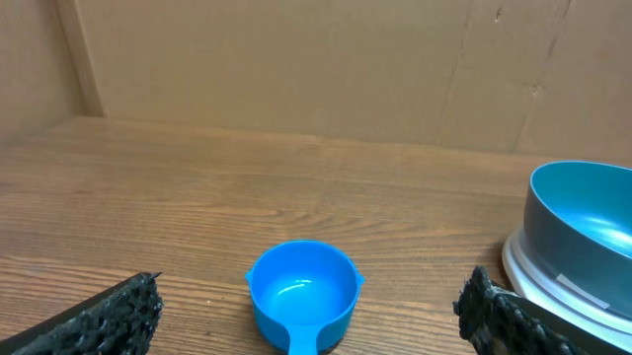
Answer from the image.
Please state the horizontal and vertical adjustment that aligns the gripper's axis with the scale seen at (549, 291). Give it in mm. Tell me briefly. It needs 200 mm right and 136 mm down.
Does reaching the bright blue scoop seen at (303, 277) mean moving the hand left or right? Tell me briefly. Going by the photo, left.
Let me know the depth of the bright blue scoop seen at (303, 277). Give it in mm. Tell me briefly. That's 297 mm.
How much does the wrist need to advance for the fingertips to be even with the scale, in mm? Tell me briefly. 132 mm ahead.
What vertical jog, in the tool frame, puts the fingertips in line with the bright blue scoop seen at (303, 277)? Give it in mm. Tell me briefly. The gripper should go 142 mm down.
